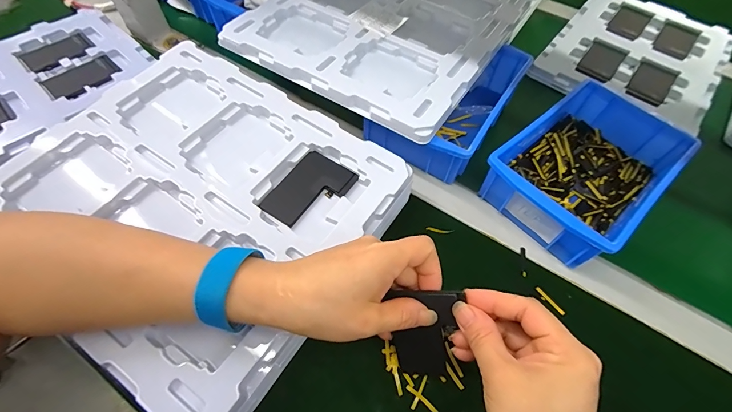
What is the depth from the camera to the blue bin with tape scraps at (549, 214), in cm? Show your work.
Edges: (632, 103), (529, 235)
Real size parallel to the image plane ≈ 18.1 cm
Apparent size = sqrt((632 - 529)^2 + (235 - 103)^2) = 167 px
Focal length ≈ 350 px
Depth = focal length * real size / apparent size = 350 * 18.1 / 167 = 37.9 cm
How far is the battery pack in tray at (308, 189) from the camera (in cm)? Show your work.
Edges: (336, 162), (280, 221)
Real size parallel to the image plane ≈ 7.7 cm
Apparent size = sqrt((336 - 280)^2 + (221 - 162)^2) = 81 px
Depth = focal length * real size / apparent size = 350 * 7.7 / 81 = 33.3 cm
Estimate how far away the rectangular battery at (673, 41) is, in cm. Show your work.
Edges: (658, 34), (692, 47)
Real size parallel to the image plane ≈ 5.7 cm
Apparent size = sqrt((692 - 658)^2 + (47 - 34)^2) = 36 px
Depth = focal length * real size / apparent size = 350 * 5.7 / 36 = 55.4 cm
